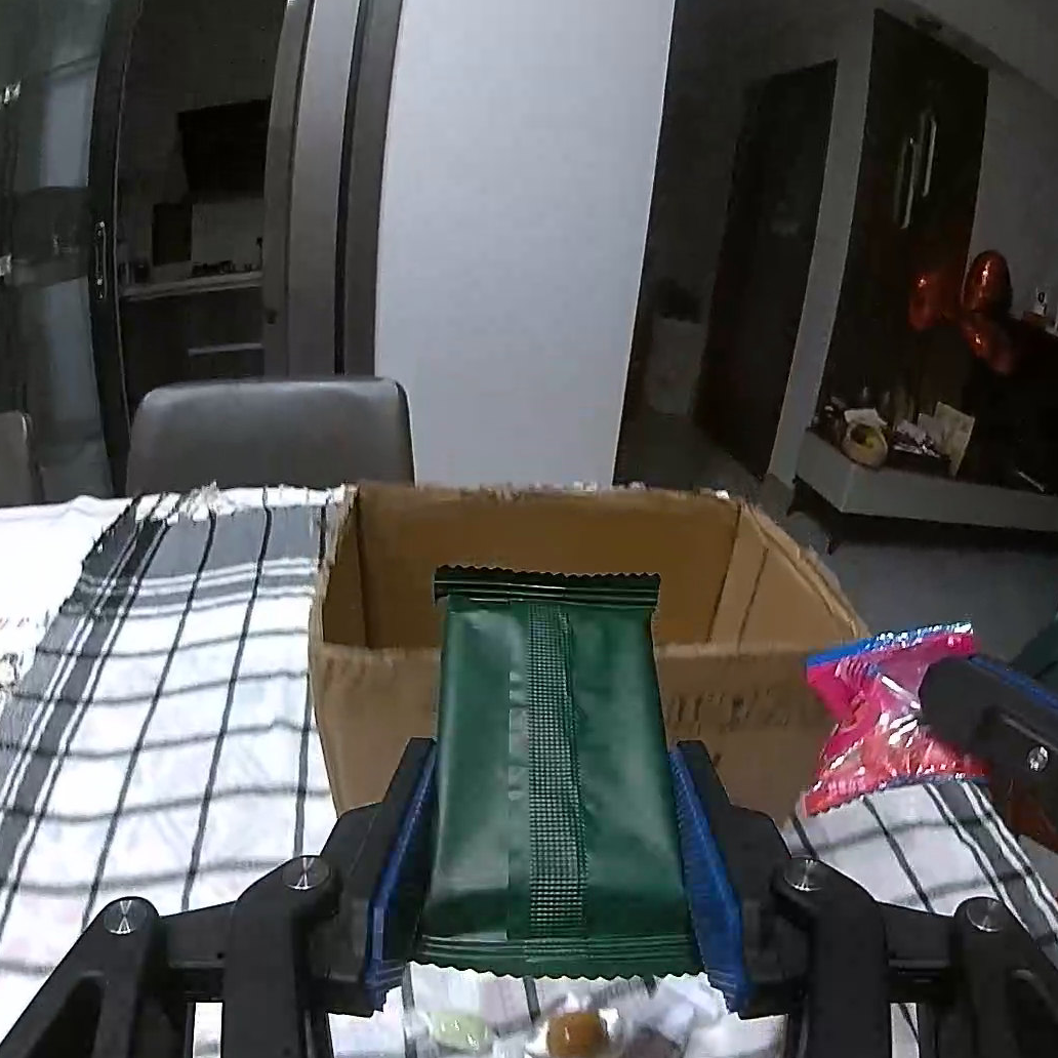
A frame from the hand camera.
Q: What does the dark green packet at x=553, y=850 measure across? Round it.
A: I'd say 4 centimetres.
